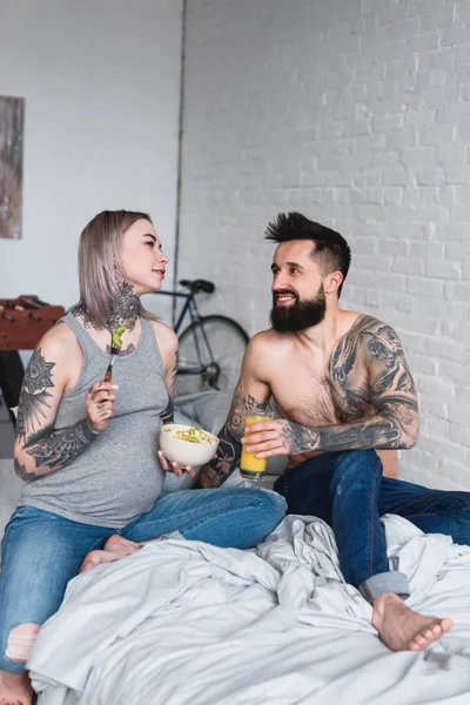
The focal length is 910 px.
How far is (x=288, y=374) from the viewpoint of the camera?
267cm

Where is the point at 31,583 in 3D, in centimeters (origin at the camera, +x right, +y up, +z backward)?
(-45, -51, -200)

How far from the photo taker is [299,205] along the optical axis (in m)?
4.79

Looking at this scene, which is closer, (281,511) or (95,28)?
(281,511)

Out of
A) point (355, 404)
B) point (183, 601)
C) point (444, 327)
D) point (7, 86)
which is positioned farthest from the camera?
point (7, 86)

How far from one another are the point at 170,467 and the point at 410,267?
2056mm

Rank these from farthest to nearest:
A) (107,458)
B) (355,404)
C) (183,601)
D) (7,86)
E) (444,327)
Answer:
(7,86) > (444,327) > (355,404) > (107,458) > (183,601)

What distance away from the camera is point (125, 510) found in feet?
7.27

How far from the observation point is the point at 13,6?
5422 millimetres

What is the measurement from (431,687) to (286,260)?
4.43 feet

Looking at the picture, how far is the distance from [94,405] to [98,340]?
272mm

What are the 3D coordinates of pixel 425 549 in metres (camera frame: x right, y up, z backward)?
(0.44, -0.45, -2.08)

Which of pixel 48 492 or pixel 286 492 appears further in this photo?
pixel 286 492

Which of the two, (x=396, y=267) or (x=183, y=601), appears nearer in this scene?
(x=183, y=601)

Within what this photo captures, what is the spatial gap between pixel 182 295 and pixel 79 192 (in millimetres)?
934

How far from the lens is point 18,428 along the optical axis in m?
2.17

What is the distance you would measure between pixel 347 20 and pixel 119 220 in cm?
252

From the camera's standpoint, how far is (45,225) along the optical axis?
5688mm

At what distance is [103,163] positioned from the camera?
19.2 ft

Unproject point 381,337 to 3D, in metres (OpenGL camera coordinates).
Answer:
(0.42, 0.04, -2.59)

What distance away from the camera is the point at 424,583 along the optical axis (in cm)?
200

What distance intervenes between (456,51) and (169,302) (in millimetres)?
3047

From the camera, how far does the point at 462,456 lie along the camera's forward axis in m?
3.71
